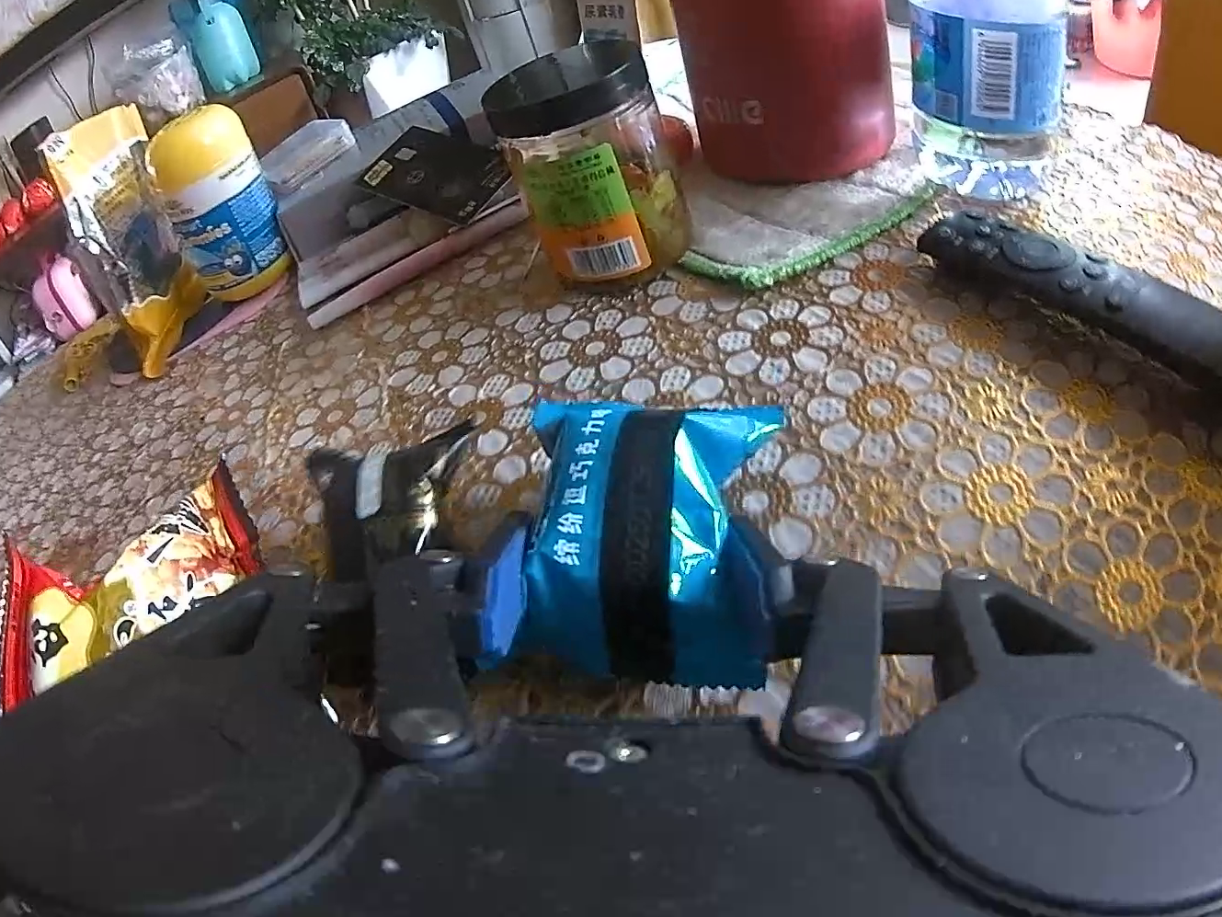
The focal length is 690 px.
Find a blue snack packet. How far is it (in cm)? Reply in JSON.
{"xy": [636, 505], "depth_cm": 12.5}
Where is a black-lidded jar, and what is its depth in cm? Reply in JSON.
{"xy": [588, 175], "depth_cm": 23.3}
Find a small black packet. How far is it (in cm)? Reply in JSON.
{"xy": [386, 488], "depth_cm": 16.2}
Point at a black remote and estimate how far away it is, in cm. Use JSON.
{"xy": [1103, 295], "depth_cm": 17.6}
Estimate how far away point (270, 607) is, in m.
0.078
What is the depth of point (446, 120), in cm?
36.4
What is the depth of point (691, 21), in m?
0.269
